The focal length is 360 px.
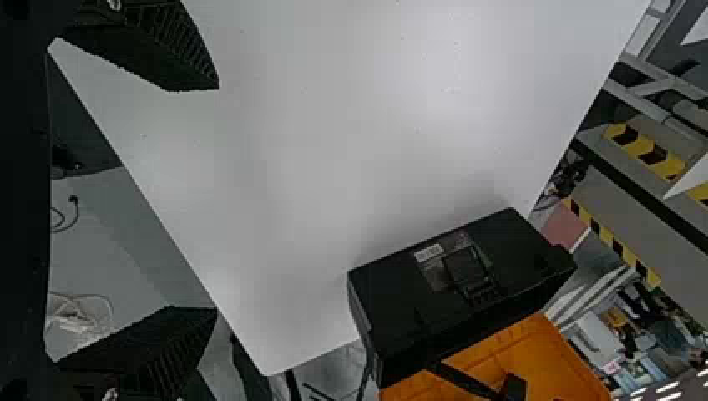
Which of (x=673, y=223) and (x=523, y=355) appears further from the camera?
(x=673, y=223)

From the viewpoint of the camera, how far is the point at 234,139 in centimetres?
32.6

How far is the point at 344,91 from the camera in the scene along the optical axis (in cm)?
33.8

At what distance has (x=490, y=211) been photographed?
636 millimetres

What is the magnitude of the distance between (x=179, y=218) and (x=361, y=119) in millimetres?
209

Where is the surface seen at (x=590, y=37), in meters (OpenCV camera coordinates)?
(0.280, -0.192, 0.426)

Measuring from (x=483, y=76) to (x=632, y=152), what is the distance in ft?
7.620

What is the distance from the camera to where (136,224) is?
4.198 ft

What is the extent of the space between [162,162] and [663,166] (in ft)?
8.426

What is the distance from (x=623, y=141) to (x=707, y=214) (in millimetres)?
573

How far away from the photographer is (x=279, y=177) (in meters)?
0.381

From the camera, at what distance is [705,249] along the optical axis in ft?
4.073

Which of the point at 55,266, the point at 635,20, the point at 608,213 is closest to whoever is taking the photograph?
the point at 635,20

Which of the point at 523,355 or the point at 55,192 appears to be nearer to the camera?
the point at 523,355

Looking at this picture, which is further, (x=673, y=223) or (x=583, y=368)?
(x=673, y=223)

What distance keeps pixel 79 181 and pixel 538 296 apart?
1272 mm

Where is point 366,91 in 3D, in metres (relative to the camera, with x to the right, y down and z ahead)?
(0.012, -0.104, 0.349)

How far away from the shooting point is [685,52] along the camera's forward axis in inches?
77.92

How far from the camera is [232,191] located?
1.206 feet

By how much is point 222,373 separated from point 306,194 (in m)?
2.375

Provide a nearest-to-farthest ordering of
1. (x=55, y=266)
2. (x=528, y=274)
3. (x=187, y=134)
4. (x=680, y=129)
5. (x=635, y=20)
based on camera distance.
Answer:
(x=187, y=134)
(x=635, y=20)
(x=528, y=274)
(x=680, y=129)
(x=55, y=266)

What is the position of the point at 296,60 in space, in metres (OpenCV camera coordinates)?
(-0.048, -0.114, 0.298)

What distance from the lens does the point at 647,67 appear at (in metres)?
1.426
